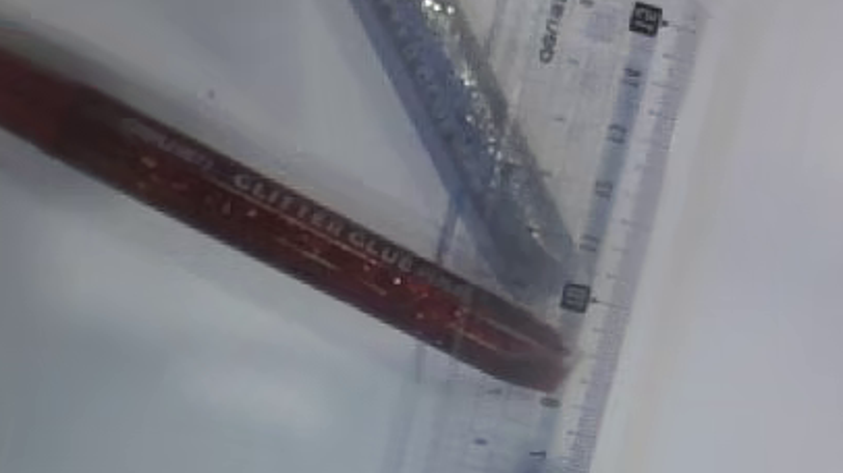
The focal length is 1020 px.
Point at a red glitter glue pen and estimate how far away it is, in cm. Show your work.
Location: (79, 125)
Edges: (210, 234), (243, 167)
Size in the image = sqrt((243 - 210)**2 + (234 - 167)**2) = 75 px
Physical size ~ 1.3 cm
Depth = focal length * physical size / size in the image = 1020 * 1.3 / 75 = 17.7 cm
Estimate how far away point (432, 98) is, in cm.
18.1
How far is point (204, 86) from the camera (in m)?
0.18
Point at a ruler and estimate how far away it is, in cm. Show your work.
Location: (592, 46)
Edges: (423, 372), (603, 413)
Size in the image = sqrt((603 - 423)**2 + (413 - 372)**2) = 185 px
Physical size ~ 3.5 cm
Depth = focal length * physical size / size in the image = 1020 * 3.5 / 185 = 19.3 cm
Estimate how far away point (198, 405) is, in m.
0.19
